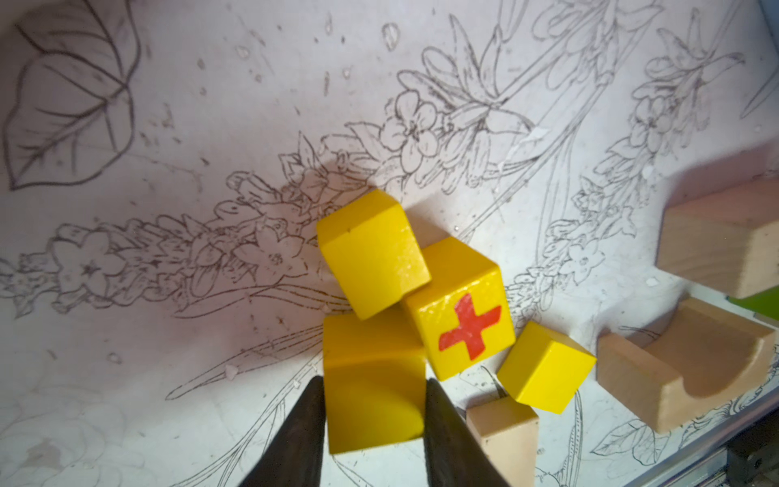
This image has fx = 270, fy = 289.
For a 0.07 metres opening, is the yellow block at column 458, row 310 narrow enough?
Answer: yep
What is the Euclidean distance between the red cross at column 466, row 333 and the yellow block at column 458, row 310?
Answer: approx. 0.009 metres
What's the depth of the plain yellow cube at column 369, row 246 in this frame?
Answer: approx. 0.074 metres
